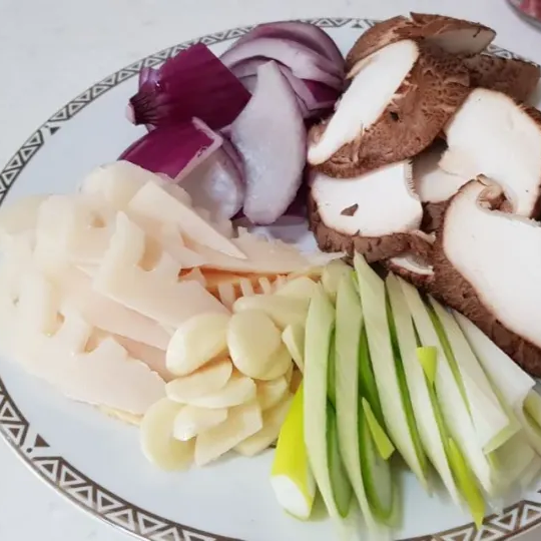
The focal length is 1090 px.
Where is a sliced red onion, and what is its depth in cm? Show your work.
Position in the image: (269, 146)
Opposite edges: (267, 222), (274, 62)
Span in the image = sqrt((274 - 267)^2 + (222 - 62)^2) = 160 px
Physical span: about 5.5 cm
Distance = focal length * physical span / span in the image = 1090 * 5.5 / 160 = 37.5 cm
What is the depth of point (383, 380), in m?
0.304
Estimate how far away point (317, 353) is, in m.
0.305
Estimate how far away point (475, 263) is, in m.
0.327
